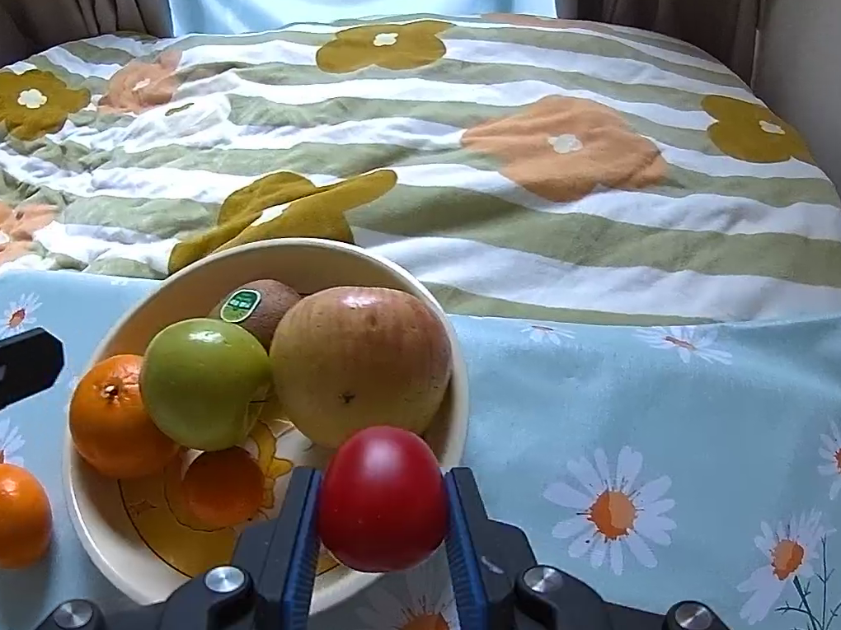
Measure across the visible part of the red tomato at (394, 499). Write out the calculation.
Actual size ≈ 2.6 cm
Opposite edges: (319, 499), (445, 499)
Size in the image = 445 - 319 = 126 px
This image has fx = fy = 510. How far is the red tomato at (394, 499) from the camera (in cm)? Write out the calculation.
Distance = focal length * actual size / size in the image = 510 * 2.6 / 126 = 10.5 cm
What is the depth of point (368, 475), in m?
0.100
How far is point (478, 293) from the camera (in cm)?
51.1
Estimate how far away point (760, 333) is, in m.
0.246
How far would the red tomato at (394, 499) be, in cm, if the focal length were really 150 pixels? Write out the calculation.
Distance = focal length * actual size / size in the image = 150 * 2.6 / 126 = 3.1 cm
